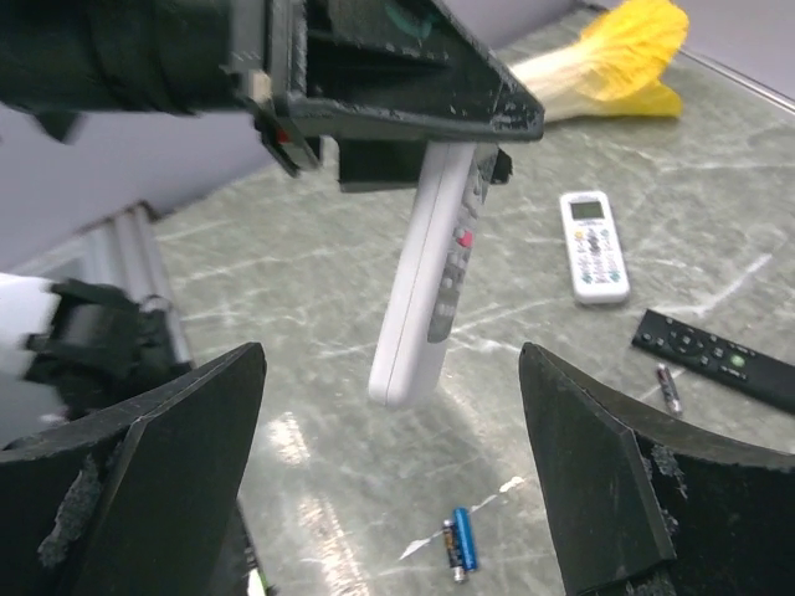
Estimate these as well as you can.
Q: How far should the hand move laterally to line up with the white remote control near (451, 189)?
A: right by 2.0 cm
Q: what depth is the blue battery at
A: 37.7 cm
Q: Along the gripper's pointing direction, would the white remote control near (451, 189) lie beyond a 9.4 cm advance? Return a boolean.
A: false
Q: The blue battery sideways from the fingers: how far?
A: right by 4.7 cm
